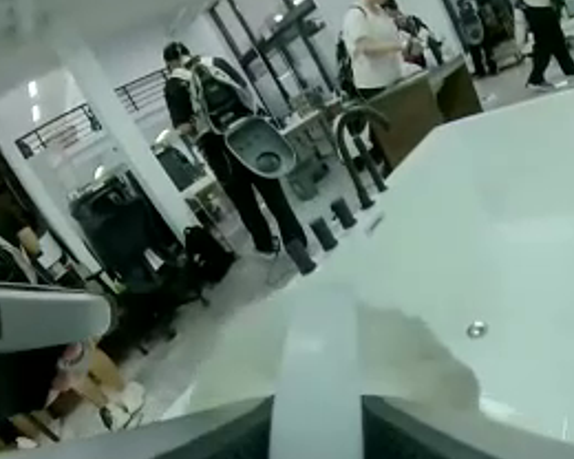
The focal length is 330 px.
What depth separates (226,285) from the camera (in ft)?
9.27

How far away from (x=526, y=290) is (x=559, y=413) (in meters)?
0.44

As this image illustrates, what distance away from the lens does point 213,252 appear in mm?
3101

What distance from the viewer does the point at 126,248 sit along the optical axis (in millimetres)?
2411

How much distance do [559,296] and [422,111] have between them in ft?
4.24

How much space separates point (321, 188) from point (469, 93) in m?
2.00

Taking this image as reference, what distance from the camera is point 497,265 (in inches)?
40.93

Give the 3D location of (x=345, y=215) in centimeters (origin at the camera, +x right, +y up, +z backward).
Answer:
(16.1, 4.0, -91.1)

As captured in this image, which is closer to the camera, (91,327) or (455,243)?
(91,327)

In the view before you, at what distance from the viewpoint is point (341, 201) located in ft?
3.01

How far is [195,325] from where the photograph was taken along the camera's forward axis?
247.4 cm

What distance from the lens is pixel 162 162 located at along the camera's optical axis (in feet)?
11.23

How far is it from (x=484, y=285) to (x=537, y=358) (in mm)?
355

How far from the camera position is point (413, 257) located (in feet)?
3.31

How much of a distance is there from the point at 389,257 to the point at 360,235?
13.0 cm

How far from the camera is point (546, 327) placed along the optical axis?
2.387 feet

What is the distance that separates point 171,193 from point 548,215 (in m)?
2.96

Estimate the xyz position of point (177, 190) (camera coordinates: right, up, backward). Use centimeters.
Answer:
(-104.9, 36.8, -316.4)

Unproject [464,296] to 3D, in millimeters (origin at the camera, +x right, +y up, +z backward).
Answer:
(598, -230, -1019)
